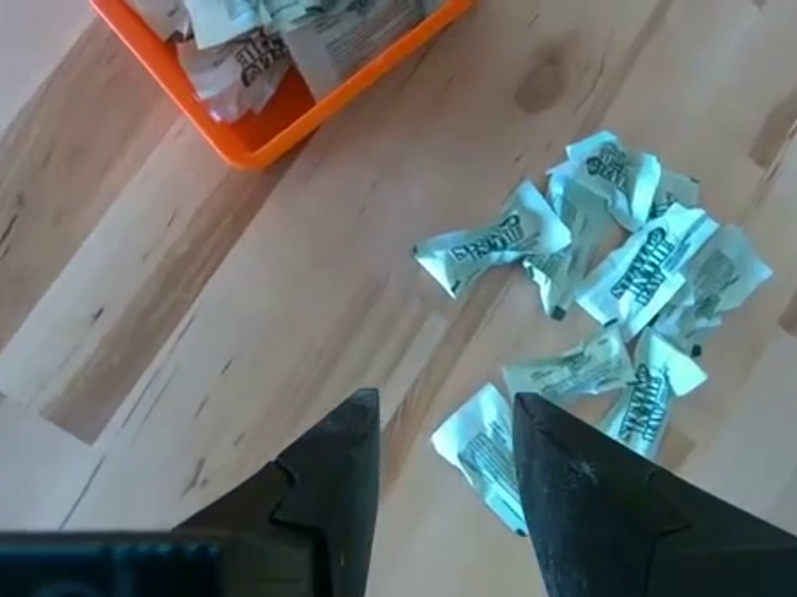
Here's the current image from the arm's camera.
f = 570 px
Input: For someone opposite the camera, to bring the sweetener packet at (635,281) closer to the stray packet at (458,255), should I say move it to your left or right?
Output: right
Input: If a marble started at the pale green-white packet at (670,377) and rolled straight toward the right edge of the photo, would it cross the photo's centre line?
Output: no
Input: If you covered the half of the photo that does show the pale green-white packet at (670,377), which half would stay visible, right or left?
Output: left
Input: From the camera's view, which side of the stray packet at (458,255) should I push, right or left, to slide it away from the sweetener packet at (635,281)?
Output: right
